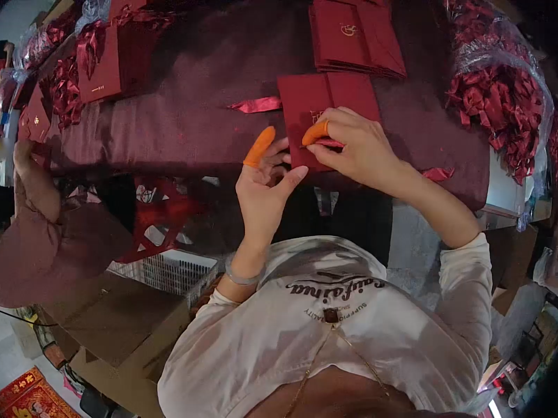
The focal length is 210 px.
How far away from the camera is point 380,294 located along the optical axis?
247mm

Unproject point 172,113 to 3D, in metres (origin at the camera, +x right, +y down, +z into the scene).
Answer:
(-0.175, -0.161, 0.299)

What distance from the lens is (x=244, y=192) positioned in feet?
0.861

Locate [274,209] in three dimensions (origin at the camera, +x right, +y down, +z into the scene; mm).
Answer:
(-6, 1, 267)

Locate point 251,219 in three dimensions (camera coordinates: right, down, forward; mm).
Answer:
(-35, 14, 272)

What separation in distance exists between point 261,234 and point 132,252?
0.722 m

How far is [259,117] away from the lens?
29.0cm

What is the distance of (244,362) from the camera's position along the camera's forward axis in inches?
6.95

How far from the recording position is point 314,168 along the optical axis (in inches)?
10.69

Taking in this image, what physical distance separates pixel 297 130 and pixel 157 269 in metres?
1.326

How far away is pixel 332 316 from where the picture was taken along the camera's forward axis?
0.244 m

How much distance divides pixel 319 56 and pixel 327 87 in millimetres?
49

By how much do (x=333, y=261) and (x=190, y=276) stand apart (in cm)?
103.7

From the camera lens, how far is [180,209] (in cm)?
112.1

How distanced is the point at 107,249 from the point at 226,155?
0.659m

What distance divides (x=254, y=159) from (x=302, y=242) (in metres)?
0.300

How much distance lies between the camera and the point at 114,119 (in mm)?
309

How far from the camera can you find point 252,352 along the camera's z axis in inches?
7.44
